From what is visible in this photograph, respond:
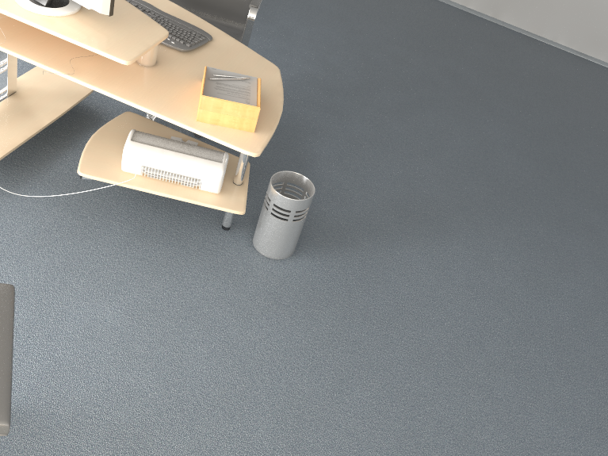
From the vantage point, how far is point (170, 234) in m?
3.25

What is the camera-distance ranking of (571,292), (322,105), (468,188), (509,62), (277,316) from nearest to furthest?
(277,316), (571,292), (468,188), (322,105), (509,62)

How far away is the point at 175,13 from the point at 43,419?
1898 millimetres

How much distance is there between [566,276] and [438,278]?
0.81m

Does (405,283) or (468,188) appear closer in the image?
(405,283)

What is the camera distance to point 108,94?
105 inches

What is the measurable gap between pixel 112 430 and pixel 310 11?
13.2 ft

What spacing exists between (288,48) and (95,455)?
3.36 m

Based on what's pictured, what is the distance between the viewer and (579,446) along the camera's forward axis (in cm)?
294

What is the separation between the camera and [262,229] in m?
3.24

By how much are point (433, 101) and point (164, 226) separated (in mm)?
2473

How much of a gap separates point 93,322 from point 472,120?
3.13 m

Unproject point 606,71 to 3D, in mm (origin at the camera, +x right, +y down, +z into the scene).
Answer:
(2760, -1427, 6334)

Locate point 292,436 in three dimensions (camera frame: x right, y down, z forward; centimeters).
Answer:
(-4, 77, 262)

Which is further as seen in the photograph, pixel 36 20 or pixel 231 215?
pixel 231 215

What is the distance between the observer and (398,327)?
10.5 ft

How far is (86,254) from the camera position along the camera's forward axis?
9.91ft

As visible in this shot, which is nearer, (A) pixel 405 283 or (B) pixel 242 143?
(B) pixel 242 143

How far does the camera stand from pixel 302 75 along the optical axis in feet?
15.5

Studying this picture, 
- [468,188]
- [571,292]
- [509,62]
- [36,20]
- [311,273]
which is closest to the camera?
[36,20]

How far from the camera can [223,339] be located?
9.43 ft

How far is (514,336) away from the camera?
334 cm

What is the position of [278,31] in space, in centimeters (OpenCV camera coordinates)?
(-19, -145, 515)
